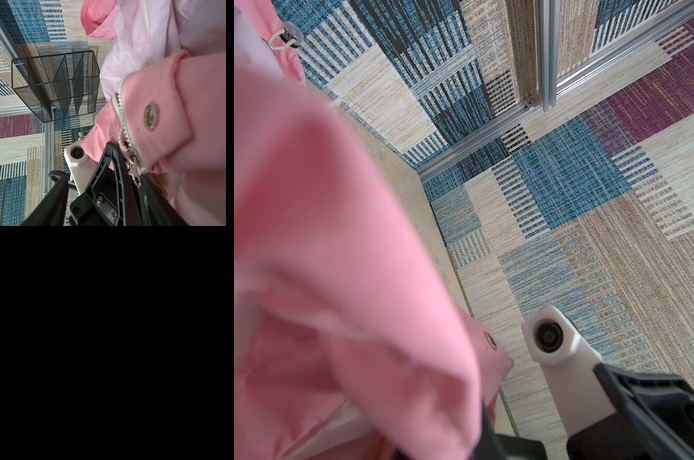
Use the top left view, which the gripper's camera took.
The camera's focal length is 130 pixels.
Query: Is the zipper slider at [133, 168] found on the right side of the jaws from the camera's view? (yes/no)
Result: yes
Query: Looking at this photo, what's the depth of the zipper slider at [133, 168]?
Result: 11.6 cm
